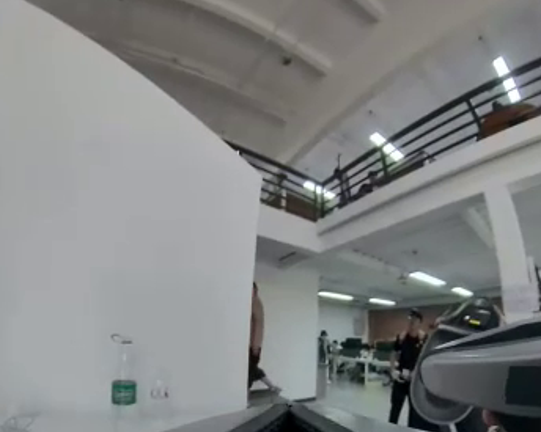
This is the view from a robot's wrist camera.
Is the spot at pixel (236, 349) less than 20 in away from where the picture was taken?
no
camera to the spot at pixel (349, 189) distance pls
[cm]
Depth: 362 cm.
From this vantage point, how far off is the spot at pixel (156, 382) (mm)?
Maybe 650 mm.
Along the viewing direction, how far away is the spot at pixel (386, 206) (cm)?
Somewhere near 258 cm.
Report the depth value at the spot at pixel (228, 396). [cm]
Looks like 82 cm.
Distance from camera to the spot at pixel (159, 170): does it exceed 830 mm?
yes
